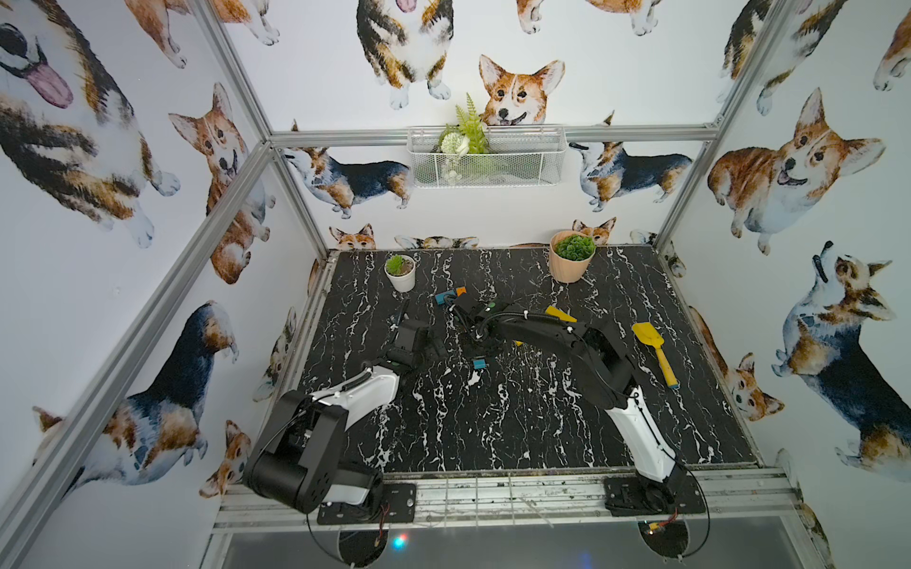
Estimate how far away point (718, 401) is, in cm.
89.6
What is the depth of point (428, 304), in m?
1.095
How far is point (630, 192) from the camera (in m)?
1.119
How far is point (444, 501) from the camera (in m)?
0.761
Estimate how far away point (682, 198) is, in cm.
110.6
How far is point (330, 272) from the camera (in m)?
1.213
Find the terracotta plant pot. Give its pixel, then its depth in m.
(571, 253), 1.076 m
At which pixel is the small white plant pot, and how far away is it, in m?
(400, 270), 1.067 m
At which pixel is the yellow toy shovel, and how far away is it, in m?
(646, 332), 1.005 m
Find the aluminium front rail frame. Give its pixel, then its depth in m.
(737, 498), 0.767 m
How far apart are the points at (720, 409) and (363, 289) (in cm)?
104.8
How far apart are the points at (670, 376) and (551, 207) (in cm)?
60.2
